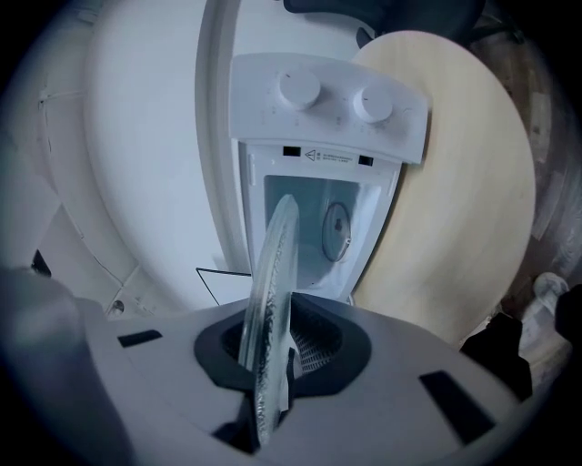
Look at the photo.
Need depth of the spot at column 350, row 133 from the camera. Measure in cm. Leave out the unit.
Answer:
12.5
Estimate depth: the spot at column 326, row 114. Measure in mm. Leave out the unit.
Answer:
115
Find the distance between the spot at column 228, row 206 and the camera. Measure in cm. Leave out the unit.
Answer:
102.3
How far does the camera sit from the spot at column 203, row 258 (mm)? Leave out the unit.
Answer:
1176
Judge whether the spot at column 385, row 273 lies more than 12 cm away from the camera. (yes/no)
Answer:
Yes
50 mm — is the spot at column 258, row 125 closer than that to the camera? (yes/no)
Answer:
No
